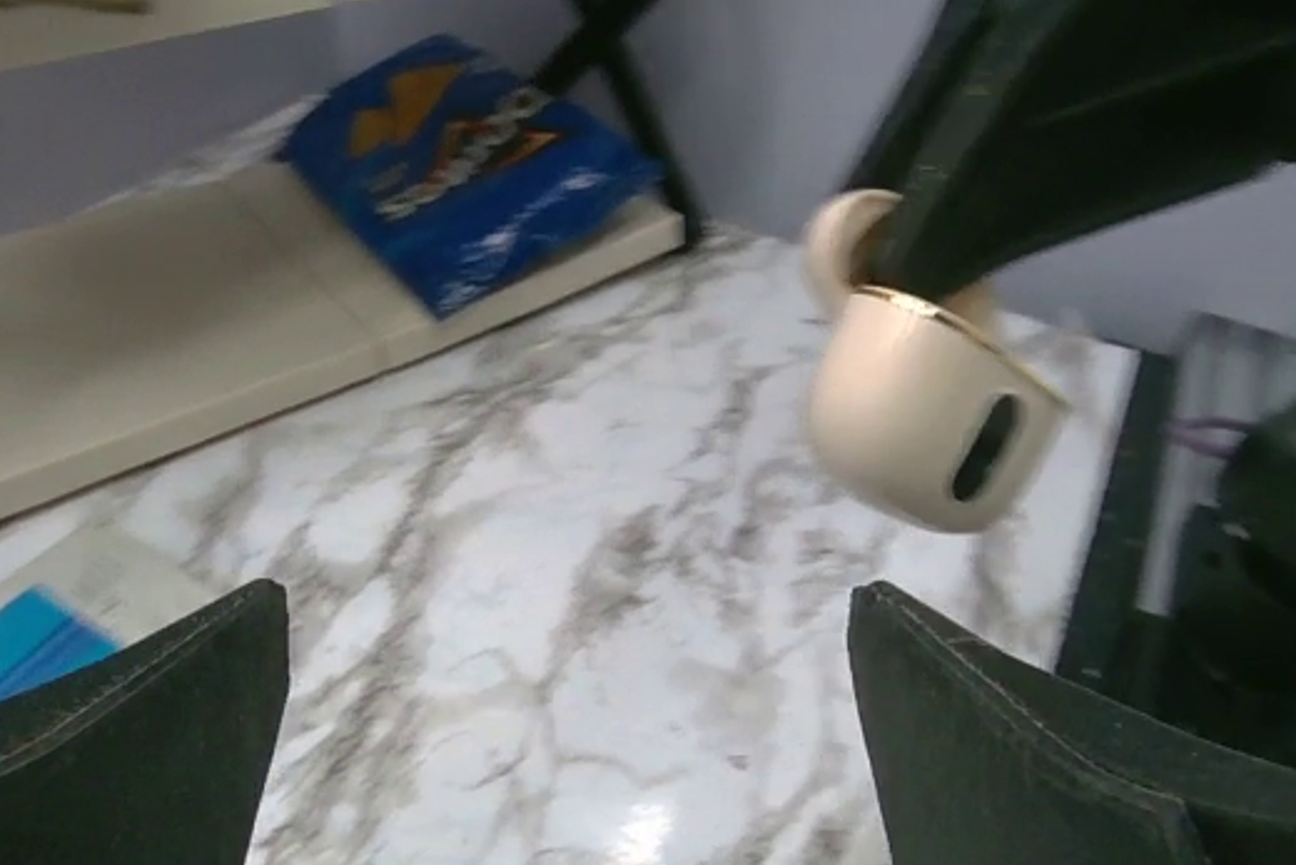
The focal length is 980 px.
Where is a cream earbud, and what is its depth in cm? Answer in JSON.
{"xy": [933, 425], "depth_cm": 14.9}
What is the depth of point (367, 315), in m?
0.588
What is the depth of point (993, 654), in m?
0.111
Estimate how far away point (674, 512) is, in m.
0.516
